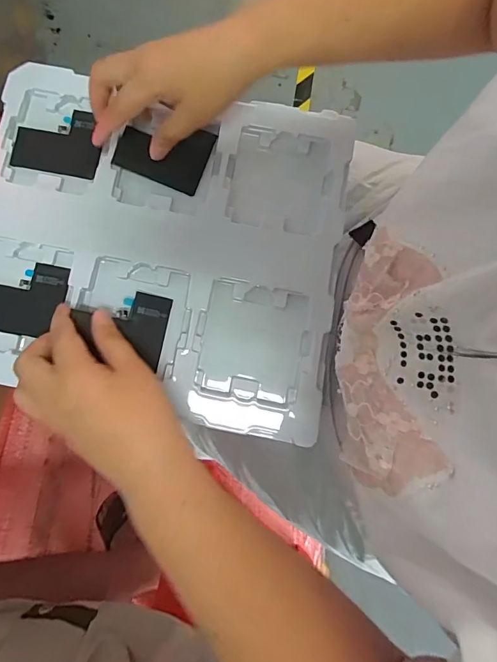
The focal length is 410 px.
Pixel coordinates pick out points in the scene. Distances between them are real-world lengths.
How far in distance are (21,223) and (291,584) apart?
31.5cm

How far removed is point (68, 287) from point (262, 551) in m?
0.230

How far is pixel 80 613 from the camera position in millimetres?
480

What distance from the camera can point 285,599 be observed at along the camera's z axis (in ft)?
0.843

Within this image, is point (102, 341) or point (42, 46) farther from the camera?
point (42, 46)

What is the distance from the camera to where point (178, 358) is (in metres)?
0.336

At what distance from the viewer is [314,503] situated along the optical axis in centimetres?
46.7

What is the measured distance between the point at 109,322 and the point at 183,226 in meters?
0.099

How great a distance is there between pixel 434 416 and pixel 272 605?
0.133m

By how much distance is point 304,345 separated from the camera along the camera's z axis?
350 millimetres

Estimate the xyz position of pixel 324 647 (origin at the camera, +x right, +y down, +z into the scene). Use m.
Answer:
(0.035, 0.154, 0.253)

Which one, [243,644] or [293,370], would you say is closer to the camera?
[243,644]

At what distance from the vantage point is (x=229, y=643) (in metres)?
0.237

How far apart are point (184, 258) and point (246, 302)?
2.50 inches

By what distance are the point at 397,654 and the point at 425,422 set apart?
0.459ft

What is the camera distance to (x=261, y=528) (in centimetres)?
28.3

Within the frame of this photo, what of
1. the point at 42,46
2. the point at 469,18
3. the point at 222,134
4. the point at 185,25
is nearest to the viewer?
the point at 469,18

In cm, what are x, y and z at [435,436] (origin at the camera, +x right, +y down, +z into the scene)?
(8.2, 4.3, 20.9)

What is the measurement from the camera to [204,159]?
1.119 feet

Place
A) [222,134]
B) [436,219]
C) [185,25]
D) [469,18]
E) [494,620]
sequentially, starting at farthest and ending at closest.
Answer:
1. [185,25]
2. [222,134]
3. [469,18]
4. [436,219]
5. [494,620]

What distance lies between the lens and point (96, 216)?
0.322m

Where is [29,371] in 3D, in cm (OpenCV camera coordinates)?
(-15.1, 2.4, 27.5)
